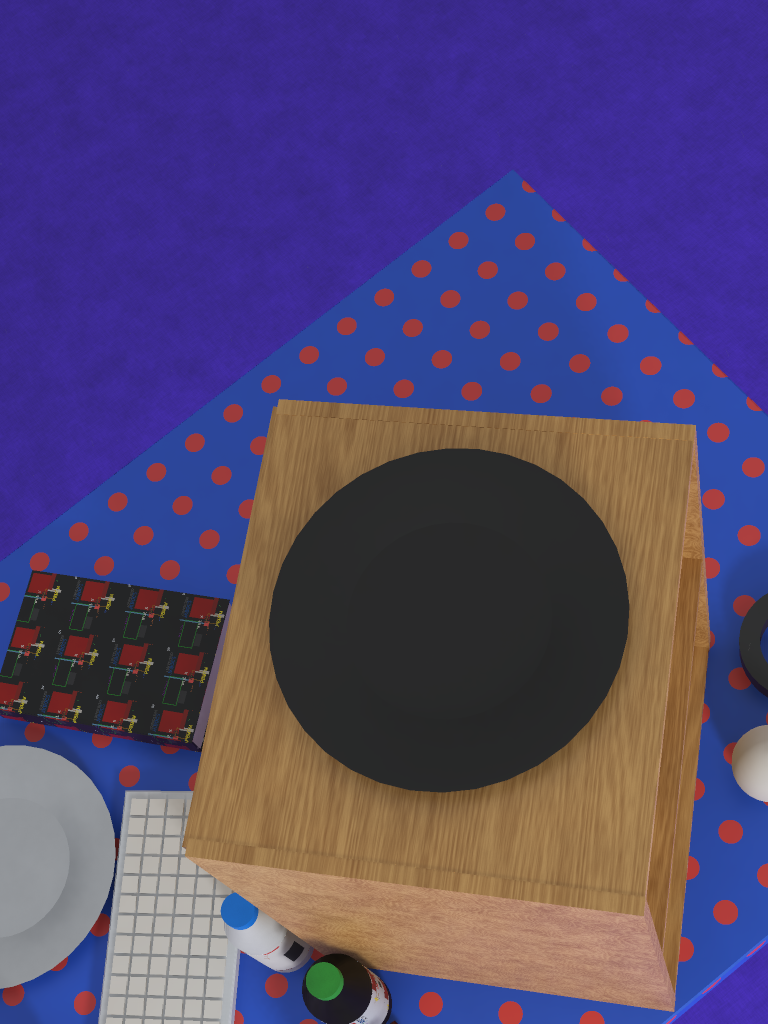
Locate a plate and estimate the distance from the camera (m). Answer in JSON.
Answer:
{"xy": [449, 620], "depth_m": 1.209}

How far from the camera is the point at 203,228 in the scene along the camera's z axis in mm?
3048

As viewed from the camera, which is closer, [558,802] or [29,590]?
[558,802]

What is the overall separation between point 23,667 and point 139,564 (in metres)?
0.163

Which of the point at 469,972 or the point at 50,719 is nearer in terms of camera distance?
the point at 469,972

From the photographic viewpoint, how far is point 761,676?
1.613 meters

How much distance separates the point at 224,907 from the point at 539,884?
43.1 centimetres

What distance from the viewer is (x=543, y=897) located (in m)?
1.124

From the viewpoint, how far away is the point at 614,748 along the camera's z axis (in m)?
1.154

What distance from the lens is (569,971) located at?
4.598 ft

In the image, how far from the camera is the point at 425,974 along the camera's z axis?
5.170ft

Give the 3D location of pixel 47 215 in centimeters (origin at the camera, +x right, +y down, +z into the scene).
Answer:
(-61.3, -54.0, 312.7)

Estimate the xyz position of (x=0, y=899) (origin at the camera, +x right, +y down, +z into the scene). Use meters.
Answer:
(-0.379, 0.383, 1.694)

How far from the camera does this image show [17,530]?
113.30 inches

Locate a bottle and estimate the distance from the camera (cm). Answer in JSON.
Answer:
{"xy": [345, 992], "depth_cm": 146.5}

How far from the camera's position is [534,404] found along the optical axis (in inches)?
70.83

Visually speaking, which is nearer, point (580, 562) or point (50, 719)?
point (580, 562)

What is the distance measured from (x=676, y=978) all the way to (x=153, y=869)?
0.506 meters

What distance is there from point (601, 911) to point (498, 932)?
172 mm
